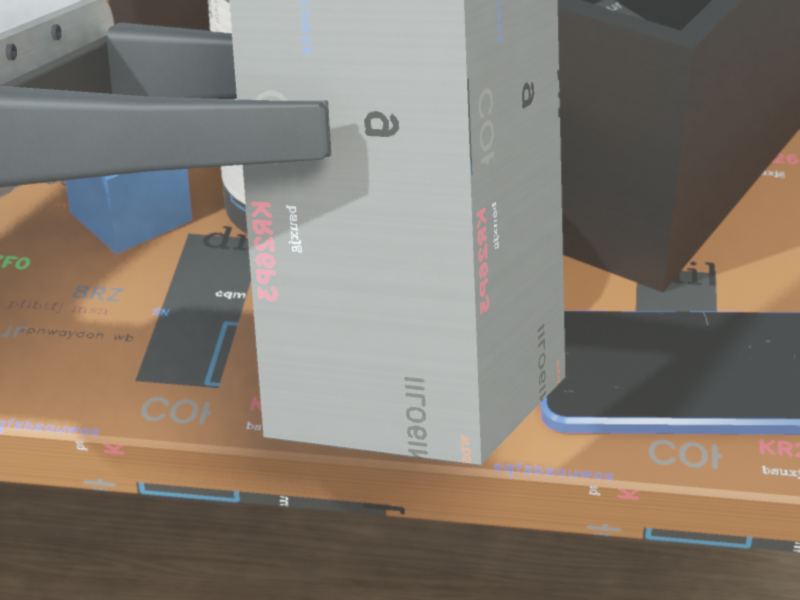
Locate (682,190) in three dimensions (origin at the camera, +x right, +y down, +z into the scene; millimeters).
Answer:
(116, -45, 714)

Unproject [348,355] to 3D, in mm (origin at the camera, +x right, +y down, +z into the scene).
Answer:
(-15, 16, 493)

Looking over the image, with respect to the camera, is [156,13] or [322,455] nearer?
[322,455]

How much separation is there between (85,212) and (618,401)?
0.840ft

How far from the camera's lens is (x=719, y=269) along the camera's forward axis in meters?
0.752

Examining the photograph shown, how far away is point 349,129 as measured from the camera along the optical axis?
1.546 feet

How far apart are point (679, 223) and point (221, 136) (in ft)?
1.020

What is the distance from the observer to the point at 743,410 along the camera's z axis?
26.40 inches

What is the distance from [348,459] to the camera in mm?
662

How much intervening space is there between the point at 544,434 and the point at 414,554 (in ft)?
2.722

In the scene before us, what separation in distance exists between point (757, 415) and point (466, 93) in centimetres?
26.5

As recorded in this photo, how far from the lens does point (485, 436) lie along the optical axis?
1.600ft

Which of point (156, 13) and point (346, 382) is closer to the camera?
point (346, 382)

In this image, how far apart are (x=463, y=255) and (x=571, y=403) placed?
0.217 m

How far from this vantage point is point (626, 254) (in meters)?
0.739

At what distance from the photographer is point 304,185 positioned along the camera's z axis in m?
0.482

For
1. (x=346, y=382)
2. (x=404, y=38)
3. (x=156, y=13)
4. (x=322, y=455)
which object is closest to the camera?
(x=404, y=38)

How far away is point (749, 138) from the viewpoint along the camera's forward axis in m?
0.770

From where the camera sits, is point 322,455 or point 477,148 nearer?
point 477,148

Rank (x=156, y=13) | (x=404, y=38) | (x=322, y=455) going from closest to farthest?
(x=404, y=38) → (x=322, y=455) → (x=156, y=13)

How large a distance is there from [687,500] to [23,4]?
0.301 meters

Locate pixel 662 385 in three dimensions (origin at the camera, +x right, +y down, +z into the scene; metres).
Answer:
(0.103, 0.034, 0.682)

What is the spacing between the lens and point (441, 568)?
4.828 feet
